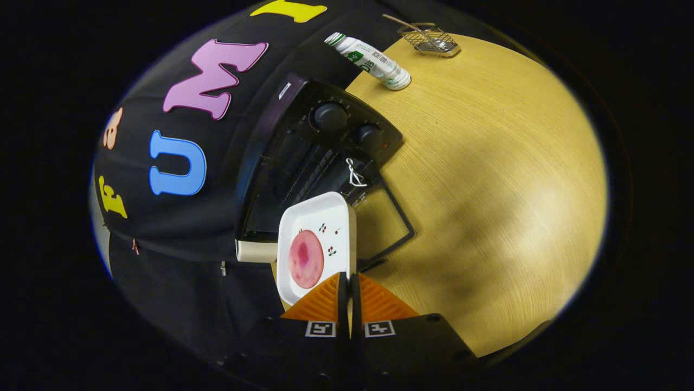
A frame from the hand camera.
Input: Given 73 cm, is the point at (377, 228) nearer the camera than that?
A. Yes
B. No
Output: A.
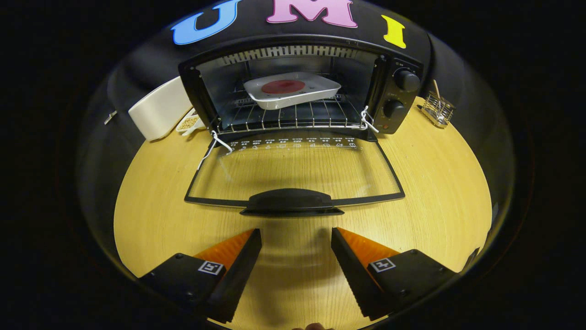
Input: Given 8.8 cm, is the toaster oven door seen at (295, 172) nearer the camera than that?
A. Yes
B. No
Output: B.
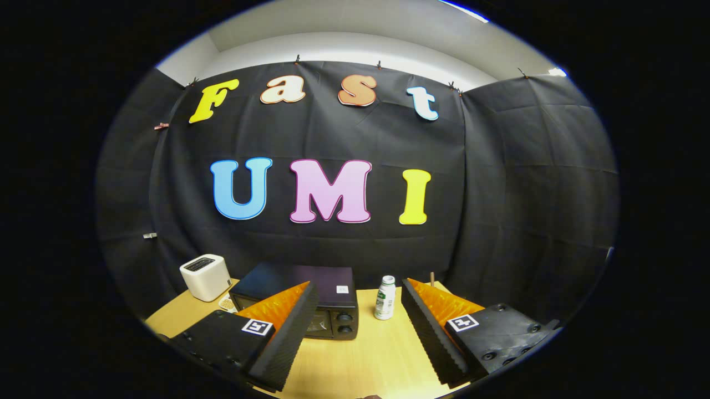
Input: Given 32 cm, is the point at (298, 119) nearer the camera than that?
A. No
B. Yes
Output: A.
